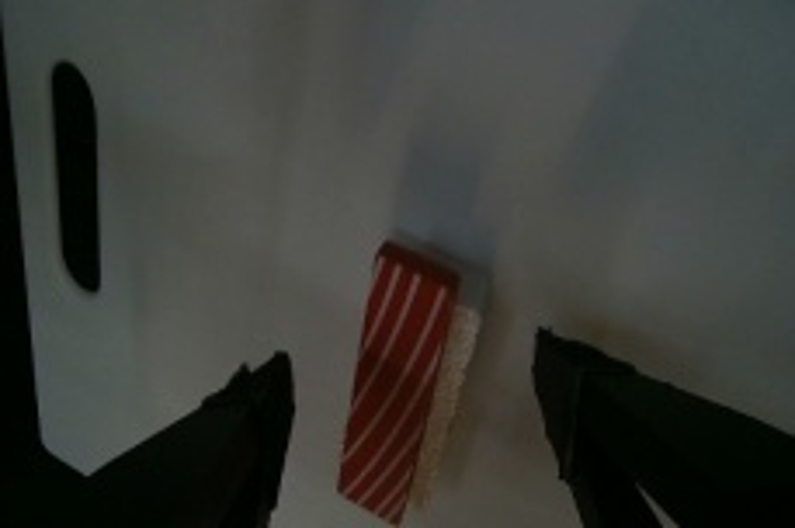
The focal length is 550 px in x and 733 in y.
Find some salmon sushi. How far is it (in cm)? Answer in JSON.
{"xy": [411, 376], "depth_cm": 18.9}
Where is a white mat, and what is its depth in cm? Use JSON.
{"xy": [633, 105], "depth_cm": 16.7}
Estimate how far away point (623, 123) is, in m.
0.170
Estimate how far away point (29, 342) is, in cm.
30.3
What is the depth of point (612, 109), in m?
0.169
